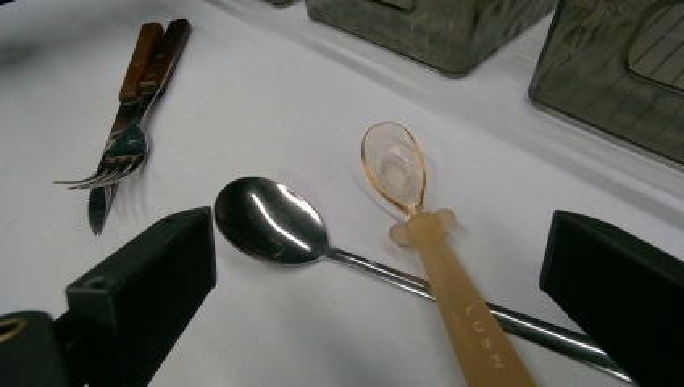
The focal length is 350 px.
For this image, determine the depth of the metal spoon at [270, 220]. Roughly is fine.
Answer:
14 centimetres
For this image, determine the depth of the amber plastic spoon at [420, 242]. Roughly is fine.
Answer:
13 centimetres
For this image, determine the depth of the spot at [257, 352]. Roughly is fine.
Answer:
13 centimetres
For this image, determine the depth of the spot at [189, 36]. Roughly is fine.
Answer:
29 centimetres
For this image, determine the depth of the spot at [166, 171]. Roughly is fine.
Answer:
19 centimetres
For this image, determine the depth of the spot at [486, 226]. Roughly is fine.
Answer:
14 centimetres
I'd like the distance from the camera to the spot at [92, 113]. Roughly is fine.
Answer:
24 centimetres
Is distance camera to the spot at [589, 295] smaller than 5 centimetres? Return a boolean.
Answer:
false
